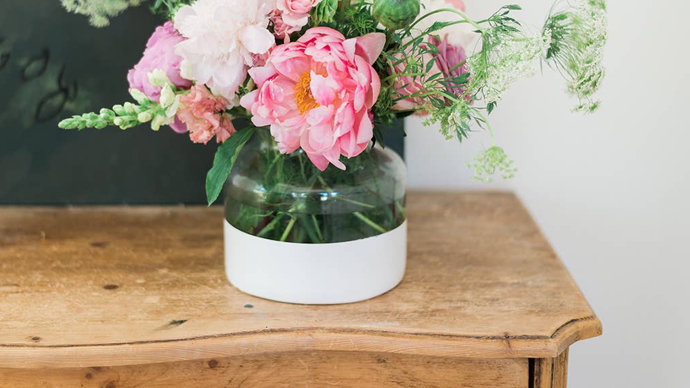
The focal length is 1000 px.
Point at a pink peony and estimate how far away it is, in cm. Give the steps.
Pixel: (319, 95)
Opposite edges: (279, 148), (370, 33)
Size in the image = √((370 − 279)² + (148 − 33)²) = 147 px
Real size ≈ 13.7 cm
Depth = focal length × real size / size in the image = 1000 × 13.7 / 147 = 93.2 cm
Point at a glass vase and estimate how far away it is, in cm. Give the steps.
Pixel: (313, 224)
Opposite edges: (224, 216), (405, 232)
Size in the image = √((405 − 224)² + (232 − 216)²) = 182 px
Real size ≈ 18.8 cm
Depth = focal length × real size / size in the image = 1000 × 18.8 / 182 = 103.3 cm
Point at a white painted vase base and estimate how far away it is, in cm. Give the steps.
Pixel: (315, 266)
Opposite edges: (224, 266), (403, 268)
Size in the image = √((403 − 224)² + (268 − 266)²) = 179 px
Real size ≈ 18.5 cm
Depth = focal length × real size / size in the image = 1000 × 18.5 / 179 = 103.4 cm
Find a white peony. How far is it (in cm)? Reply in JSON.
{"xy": [224, 32], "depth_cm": 93.7}
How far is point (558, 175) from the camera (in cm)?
134.1
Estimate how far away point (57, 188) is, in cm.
135.8
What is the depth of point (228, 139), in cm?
103.6
